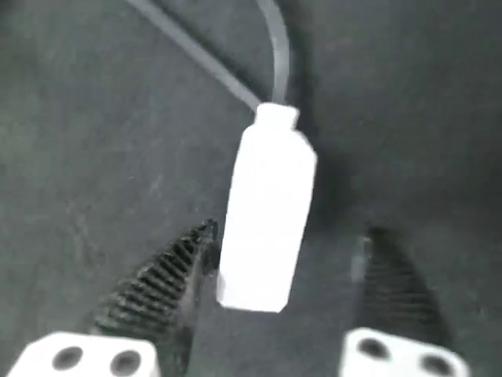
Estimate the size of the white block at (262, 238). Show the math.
True size ≈ 6.1 cm
Endpoints: (251, 310), (285, 106)
Size in pixels = √((285 − 251)² + (310 − 106)²) = 207 px
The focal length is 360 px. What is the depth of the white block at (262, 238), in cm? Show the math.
Depth = focal length × true size ÷ size in pixels = 360 × 6.1 ÷ 207 = 10.6 cm
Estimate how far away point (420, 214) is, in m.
0.120
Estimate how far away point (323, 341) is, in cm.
14.2
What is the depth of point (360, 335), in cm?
7.8
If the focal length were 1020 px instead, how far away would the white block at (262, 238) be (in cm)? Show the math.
Depth = focal length × true size ÷ size in pixels = 1020 × 6.1 ÷ 207 = 30.1 cm
